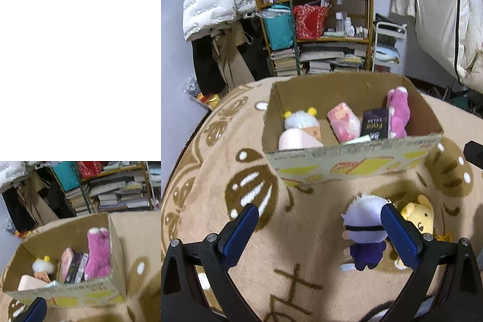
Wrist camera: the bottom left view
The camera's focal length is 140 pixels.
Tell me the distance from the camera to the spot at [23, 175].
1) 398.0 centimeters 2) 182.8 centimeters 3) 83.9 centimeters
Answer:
3
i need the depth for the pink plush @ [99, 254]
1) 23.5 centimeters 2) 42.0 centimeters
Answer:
1
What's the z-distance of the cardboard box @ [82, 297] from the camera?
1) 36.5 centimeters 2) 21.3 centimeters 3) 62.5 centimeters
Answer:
2
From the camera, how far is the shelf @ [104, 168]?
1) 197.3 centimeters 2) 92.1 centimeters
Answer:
2
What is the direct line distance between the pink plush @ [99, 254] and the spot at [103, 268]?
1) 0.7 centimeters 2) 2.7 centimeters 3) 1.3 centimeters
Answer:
2
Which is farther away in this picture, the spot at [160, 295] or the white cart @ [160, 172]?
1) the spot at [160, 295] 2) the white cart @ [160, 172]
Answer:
2
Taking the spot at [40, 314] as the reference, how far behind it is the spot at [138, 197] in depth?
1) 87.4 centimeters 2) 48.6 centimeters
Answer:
1
